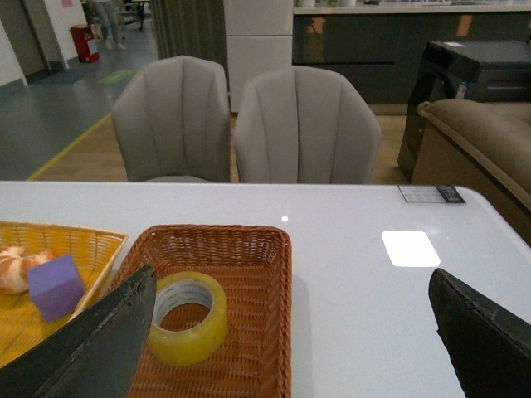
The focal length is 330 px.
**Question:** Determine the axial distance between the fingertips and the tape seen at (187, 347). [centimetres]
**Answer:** I'd say 17.3 cm.

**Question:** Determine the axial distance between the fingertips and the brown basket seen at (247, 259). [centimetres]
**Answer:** I'd say 34.7 cm.

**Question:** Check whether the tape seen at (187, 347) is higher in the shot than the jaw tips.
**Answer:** No.

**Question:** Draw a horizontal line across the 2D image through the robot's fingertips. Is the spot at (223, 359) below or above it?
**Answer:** In the 2D image, the spot at (223, 359) is below the robot's fingertips.

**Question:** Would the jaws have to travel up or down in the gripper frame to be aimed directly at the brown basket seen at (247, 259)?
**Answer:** For pointing at the brown basket seen at (247, 259), the required vertical shift in the gripper frame is down.

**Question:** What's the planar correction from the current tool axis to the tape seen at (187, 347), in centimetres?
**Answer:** Adjust 10.1 cm to the left and 27.1 cm down.

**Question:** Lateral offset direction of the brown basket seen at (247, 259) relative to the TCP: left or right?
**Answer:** Left for the brown basket seen at (247, 259).

